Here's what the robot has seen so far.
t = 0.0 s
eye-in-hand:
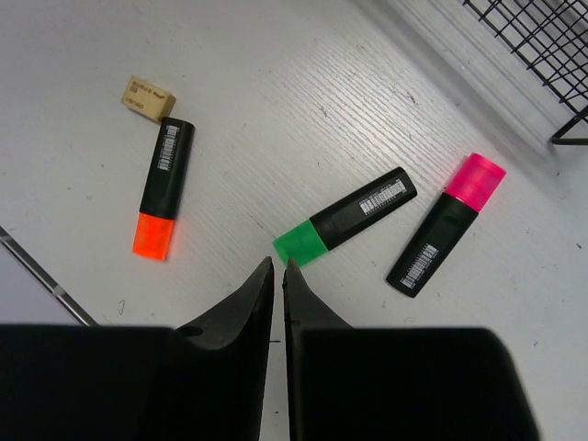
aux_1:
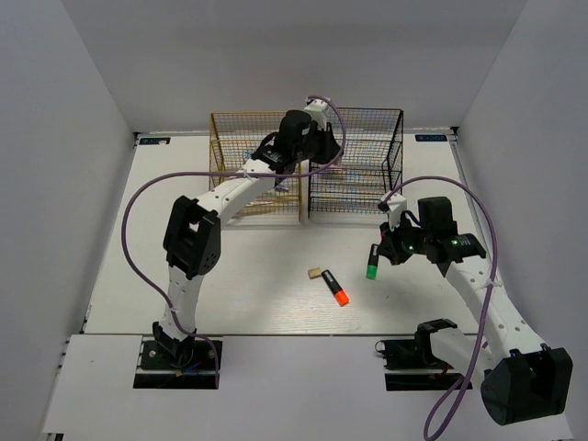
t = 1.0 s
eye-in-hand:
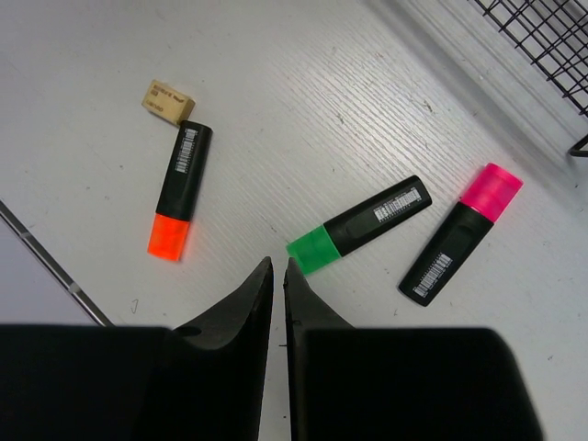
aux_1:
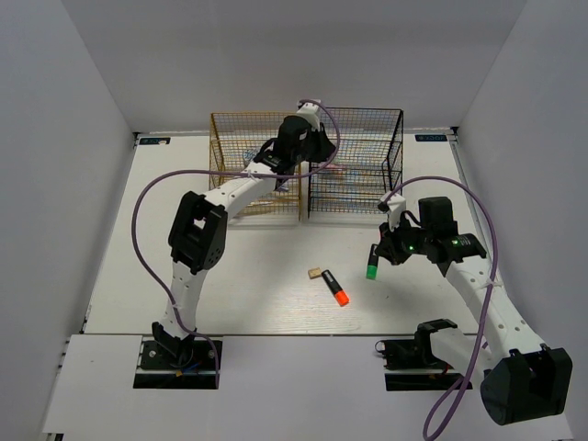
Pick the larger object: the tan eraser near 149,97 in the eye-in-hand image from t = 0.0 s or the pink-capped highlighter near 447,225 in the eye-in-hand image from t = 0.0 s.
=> The pink-capped highlighter
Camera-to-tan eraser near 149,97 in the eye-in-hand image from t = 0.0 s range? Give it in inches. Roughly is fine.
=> Around 10 inches
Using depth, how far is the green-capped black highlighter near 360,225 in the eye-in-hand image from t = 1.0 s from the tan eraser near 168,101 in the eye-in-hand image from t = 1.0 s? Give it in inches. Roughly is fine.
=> Around 7 inches
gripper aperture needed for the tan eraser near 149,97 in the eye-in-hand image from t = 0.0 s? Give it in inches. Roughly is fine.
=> Around 1 inch
